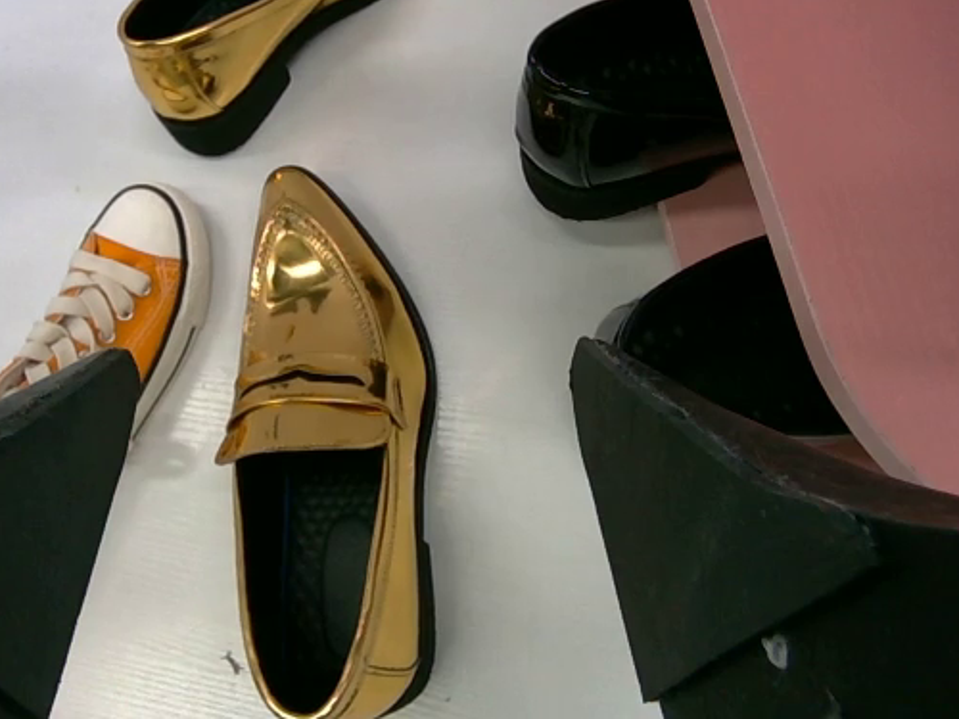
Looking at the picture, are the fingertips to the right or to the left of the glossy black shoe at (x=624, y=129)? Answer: Left.
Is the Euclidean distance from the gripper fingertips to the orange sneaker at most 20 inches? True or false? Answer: True.
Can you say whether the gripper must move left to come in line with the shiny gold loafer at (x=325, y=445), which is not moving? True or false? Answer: True.
